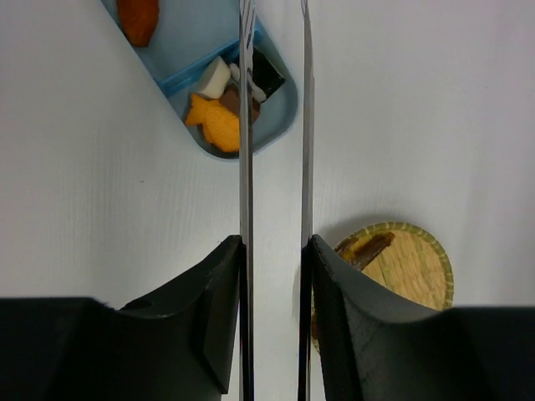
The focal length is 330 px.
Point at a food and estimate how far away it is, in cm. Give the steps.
Pixel: (138, 14)
Edges: (121, 23), (156, 23)
Size in the image = 156 - 121 = 35 px
Physical size ~ 2.7 cm
Distance from the camera = focal length * physical size / size in the image = 330 * 2.7 / 35 = 25.5 cm
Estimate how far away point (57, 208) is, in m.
0.282
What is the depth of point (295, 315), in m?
0.352
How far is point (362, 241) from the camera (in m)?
0.334
